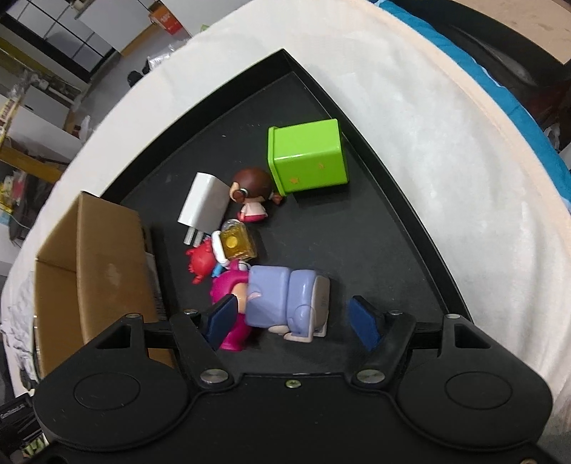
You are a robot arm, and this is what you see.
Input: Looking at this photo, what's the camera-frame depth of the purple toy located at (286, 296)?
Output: 0.150 metres.
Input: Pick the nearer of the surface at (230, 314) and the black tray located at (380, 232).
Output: The surface at (230, 314).
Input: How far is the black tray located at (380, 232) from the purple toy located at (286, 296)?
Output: 0.082 metres.
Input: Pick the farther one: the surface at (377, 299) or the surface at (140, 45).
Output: The surface at (140, 45).
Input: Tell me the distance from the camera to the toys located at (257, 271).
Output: 0.160 metres.
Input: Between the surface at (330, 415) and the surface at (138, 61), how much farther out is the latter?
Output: 1.416 metres.
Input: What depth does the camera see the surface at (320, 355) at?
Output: 0.173 metres.
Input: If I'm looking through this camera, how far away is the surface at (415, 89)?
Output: 0.190 metres.
